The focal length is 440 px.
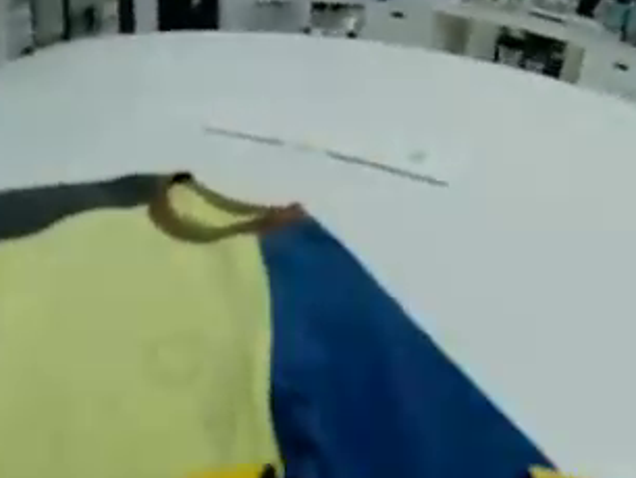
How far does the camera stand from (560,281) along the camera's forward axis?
10.26 inches

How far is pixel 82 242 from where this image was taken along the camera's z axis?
29.9 cm

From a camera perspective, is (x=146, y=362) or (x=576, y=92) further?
(x=576, y=92)

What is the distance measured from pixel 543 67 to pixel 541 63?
0.182 ft

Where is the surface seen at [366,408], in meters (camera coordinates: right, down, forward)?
(0.021, 0.077, 0.187)

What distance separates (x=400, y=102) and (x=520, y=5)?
4957 millimetres

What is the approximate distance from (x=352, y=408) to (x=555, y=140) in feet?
1.482

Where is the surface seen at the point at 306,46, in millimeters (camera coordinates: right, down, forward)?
(-37, -422, 896)

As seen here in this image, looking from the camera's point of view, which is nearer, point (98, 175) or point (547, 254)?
point (547, 254)

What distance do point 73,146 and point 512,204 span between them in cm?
50.4

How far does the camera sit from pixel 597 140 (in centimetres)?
49.4

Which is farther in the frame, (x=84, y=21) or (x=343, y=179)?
(x=84, y=21)

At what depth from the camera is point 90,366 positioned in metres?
0.208

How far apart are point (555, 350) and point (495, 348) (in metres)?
0.037

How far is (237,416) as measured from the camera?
178 millimetres

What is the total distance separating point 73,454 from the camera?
6.52 inches

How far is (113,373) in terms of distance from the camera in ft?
0.671

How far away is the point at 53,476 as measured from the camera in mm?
154

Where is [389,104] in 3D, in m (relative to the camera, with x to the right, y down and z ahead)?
(0.091, -0.179, 0.555)

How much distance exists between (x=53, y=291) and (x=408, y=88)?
1.800ft

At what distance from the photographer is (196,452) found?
168 millimetres

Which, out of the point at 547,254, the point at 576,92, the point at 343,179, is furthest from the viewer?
the point at 576,92

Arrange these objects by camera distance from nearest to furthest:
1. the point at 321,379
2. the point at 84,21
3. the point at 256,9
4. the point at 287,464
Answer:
the point at 287,464, the point at 321,379, the point at 256,9, the point at 84,21
